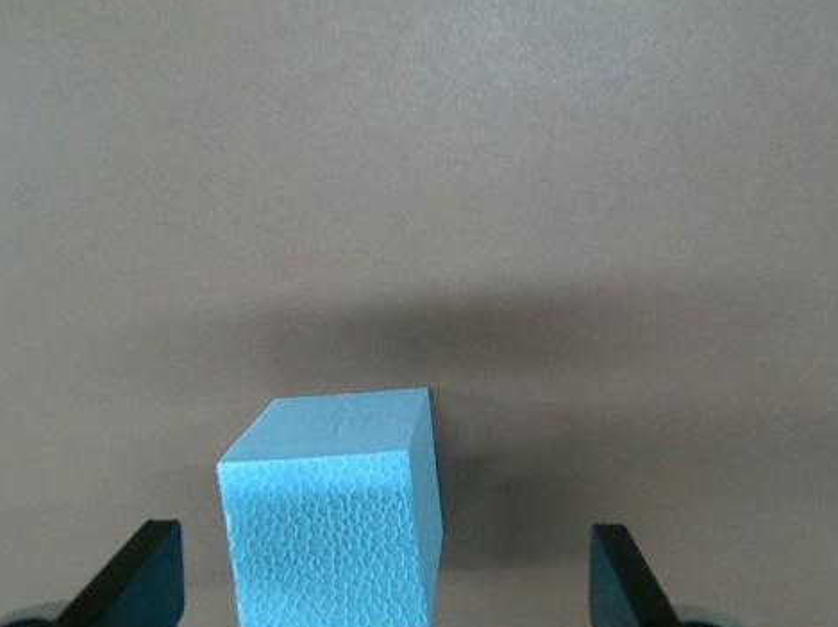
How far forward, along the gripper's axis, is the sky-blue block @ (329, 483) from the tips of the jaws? The fingertips would draw level with the sky-blue block @ (329, 483) after a forward move of 1.5 centimetres.
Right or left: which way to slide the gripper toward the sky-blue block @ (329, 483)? From the hand's current position, the sky-blue block @ (329, 483) is to the left.
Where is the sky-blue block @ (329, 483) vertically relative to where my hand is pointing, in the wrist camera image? For the arm to point straight at the sky-blue block @ (329, 483), its up/down shift in the gripper's own frame is 0.7 centimetres up.
